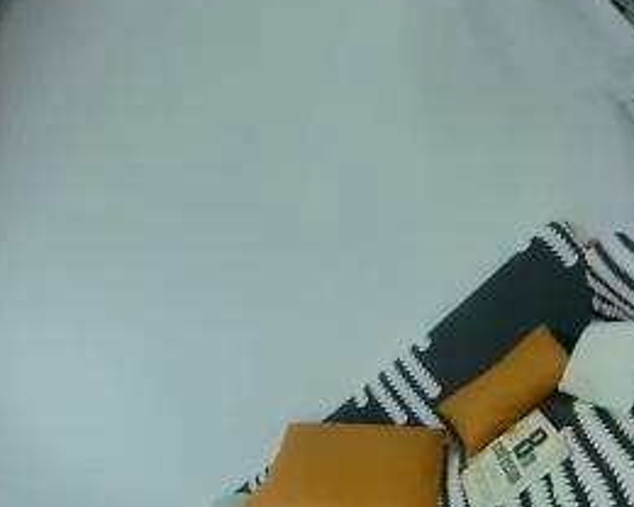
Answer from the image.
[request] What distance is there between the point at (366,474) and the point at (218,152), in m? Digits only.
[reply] 1.052
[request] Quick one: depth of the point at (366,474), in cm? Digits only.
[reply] 88.9
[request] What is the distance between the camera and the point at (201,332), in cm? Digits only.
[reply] 123.2
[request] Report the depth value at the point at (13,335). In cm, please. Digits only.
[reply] 137.3
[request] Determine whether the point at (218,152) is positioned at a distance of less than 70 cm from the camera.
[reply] no
